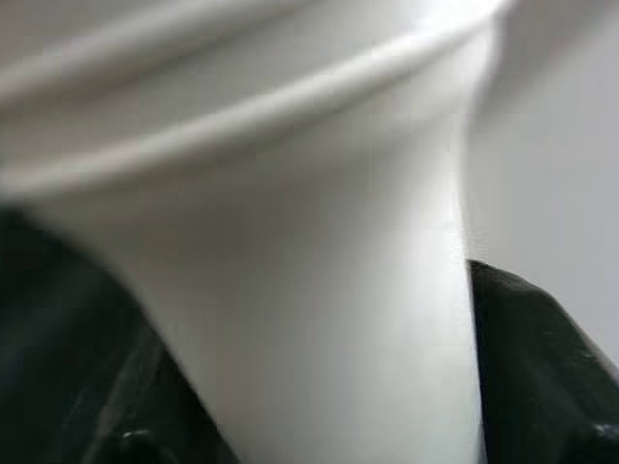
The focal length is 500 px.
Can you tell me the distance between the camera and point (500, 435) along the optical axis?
6.3 cm

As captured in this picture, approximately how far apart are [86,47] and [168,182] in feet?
0.062

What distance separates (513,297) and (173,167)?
49 millimetres

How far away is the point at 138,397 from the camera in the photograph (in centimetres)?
5.7

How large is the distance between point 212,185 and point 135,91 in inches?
0.59

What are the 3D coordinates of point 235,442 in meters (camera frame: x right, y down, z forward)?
(-0.010, 0.027, 0.063)

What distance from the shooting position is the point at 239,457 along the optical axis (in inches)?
2.54

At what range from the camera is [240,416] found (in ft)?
0.197

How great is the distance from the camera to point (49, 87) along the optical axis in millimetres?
62

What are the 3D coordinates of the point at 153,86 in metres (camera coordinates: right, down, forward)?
(-0.019, -0.018, 0.061)

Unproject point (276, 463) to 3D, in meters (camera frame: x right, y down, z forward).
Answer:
(-0.004, 0.029, 0.061)

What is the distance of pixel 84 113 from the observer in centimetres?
6.3

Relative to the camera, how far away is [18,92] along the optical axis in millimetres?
62

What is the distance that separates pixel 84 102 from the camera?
6.3 cm

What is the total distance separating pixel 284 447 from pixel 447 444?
20 mm

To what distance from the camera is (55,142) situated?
0.065 m
